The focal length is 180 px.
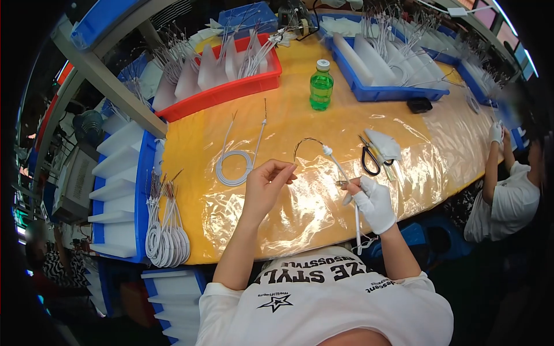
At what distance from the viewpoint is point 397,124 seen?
452 millimetres

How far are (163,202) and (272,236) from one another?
0.33m

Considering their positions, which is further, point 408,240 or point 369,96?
point 408,240

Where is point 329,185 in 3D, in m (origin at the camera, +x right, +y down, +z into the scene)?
(0.107, 0.022, 0.413)

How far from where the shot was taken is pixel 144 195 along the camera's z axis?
40.0 centimetres

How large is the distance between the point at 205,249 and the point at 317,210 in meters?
0.29

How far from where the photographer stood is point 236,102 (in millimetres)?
505

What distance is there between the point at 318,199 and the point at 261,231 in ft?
0.50

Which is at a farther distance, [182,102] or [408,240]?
[408,240]

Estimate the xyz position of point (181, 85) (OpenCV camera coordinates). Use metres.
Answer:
(-0.317, -0.280, 0.427)

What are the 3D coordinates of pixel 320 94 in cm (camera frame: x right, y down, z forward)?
(9.4, -21.4, 42.2)

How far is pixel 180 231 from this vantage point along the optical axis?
0.39 metres

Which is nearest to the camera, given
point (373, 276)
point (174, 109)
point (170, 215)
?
point (373, 276)

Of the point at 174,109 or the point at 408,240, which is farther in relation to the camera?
the point at 408,240

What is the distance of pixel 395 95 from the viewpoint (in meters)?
0.44

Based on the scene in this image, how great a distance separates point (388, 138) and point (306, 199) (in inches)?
11.29

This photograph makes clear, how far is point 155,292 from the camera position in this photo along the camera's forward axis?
562 millimetres

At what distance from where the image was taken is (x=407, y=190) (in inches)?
15.39

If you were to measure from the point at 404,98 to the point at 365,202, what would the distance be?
43.3 centimetres

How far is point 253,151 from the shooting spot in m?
0.45

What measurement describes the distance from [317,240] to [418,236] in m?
0.56

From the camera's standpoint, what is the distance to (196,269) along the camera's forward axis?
54.6cm

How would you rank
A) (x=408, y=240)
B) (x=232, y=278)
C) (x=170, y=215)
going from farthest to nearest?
(x=408, y=240) → (x=170, y=215) → (x=232, y=278)
